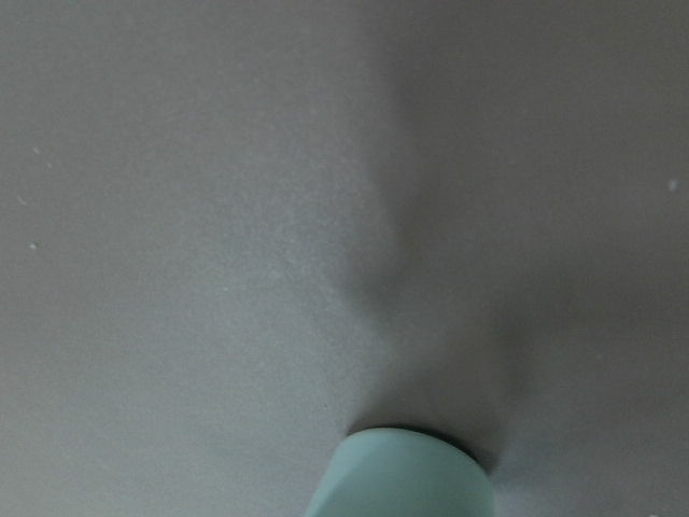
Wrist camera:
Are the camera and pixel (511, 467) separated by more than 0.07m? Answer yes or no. Yes
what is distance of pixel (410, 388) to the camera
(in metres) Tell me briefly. 0.155m.
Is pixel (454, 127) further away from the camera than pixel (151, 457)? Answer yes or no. No
